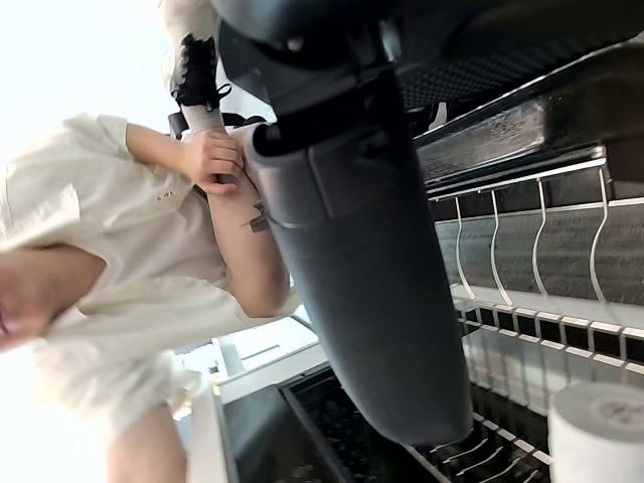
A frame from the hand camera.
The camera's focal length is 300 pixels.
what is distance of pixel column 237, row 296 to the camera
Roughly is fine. Close to 56 cm.
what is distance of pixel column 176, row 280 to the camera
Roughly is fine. Close to 55 cm.
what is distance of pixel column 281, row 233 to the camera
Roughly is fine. Close to 6 cm.
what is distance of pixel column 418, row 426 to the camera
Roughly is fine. Close to 7 cm.
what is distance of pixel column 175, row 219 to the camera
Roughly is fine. Close to 58 cm.
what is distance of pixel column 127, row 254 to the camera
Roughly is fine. Close to 53 cm.
